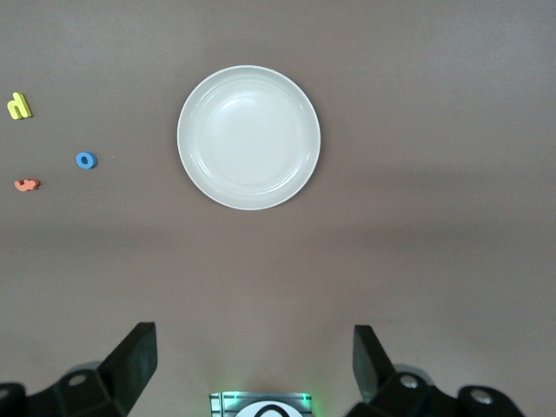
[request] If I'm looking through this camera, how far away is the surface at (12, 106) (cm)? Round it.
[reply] That's 47 centimetres.
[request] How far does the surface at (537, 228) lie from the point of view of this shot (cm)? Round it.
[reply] That's 53 centimetres.
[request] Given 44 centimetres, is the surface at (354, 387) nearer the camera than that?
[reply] No
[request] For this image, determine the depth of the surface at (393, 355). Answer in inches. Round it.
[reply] The camera is 24 inches from the surface at (393, 355).
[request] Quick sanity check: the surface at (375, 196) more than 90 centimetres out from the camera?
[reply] No
